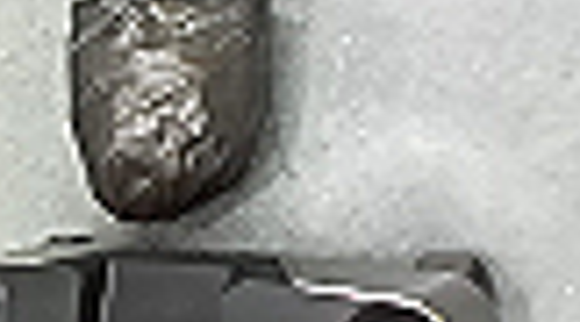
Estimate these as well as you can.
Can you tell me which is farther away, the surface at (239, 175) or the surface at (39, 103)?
the surface at (39, 103)

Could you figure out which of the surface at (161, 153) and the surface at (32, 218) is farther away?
the surface at (32, 218)

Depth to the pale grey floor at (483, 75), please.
approx. 866 millimetres

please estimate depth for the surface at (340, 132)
approx. 923 millimetres

